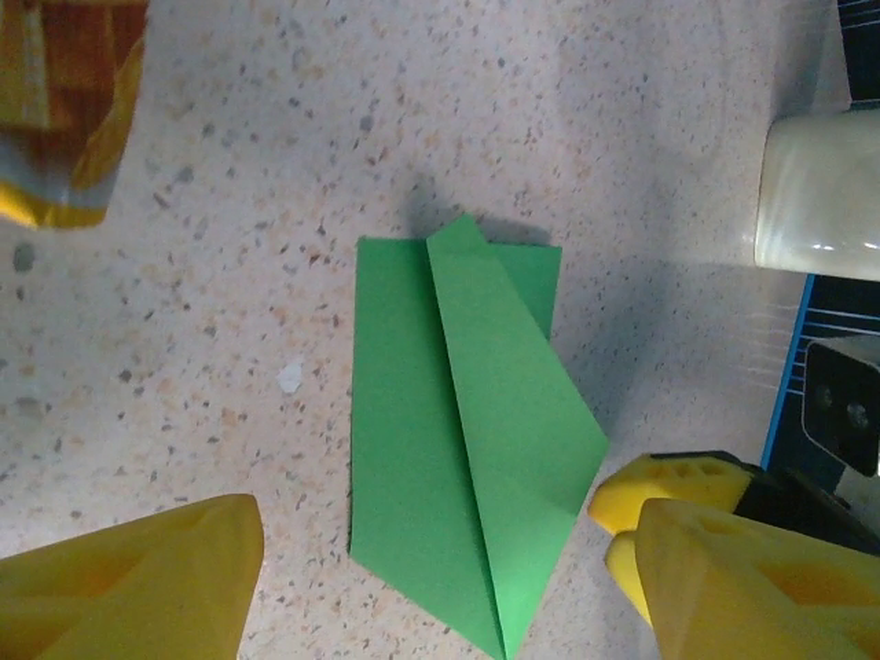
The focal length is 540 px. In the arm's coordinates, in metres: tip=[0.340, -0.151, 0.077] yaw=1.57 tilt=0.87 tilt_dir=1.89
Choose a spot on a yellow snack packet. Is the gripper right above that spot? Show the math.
Yellow snack packet: at (72, 54)
Spot straight below the gripper: (255, 424)
Offset right in the picture ≈ -0.037 m
Offset up in the picture ≈ 0.075 m
Picture right, in the arm's axes = (cos(yaw), sin(yaw)) = (cos(1.57), sin(1.57)) = (0.001, 1.000)
Picture up, in the arm's axes = (-sin(yaw), cos(yaw)) = (-1.000, 0.001)
Move = offset right · picture right + offset up · picture up = -0.037 · (0.001, 1.000) + 0.075 · (-1.000, 0.001) = (-0.075, -0.037) m
Target = tip + move = (0.340, -0.151) + (-0.075, -0.037) = (0.265, -0.188) m
Distance to move = √((-0.075)² + (-0.037)²) = 0.084 m
Lined up (within 0.02 m)? 0.084 ≥ 0.02, so no
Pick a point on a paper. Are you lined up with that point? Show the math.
Paper: at (465, 404)
Spot straight below the gripper: (255, 424)
Offset right in the picture ≈ 0.075 m
Offset up in the picture ≈ -0.014 m (as if seen from straight overhead; perspective puts the point's pixel above the landing spot)
Picture right, in the arm's axes = (cos(yaw), sin(yaw)) = (cos(1.57), sin(1.57)) = (0.001, 1.000)
Picture up, in the arm's axes = (-sin(yaw), cos(yaw)) = (-1.000, 0.001)
Move = offset right · picture right + offset up · picture up = 0.075 · (0.001, 1.000) + (-0.014) · (-1.000, 0.001) = (0.014, 0.075) m
Target = tip + move = (0.340, -0.151) + (0.014, 0.075) = (0.354, -0.076) m
Distance to move = √(0.014² + 0.075²) = 0.076 m
Lined up (within 0.02 m)? 0.076 ≥ 0.02, so no
